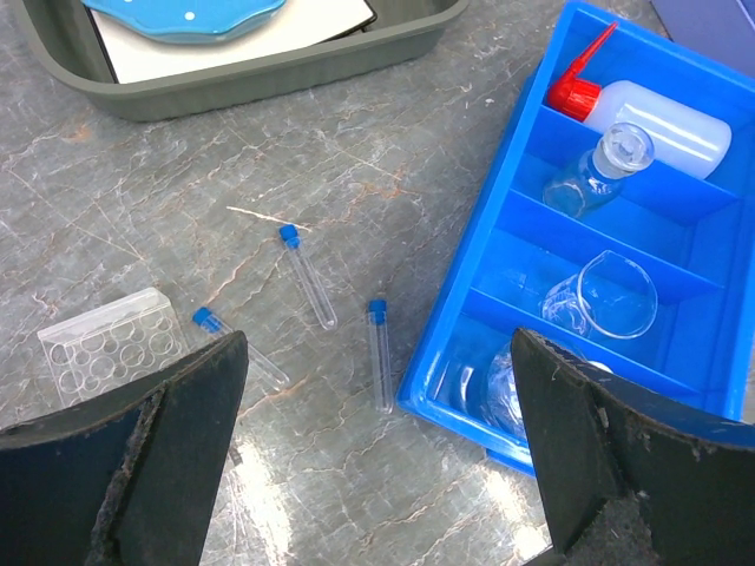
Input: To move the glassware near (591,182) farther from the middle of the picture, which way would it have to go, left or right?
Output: right
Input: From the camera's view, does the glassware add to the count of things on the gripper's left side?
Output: no
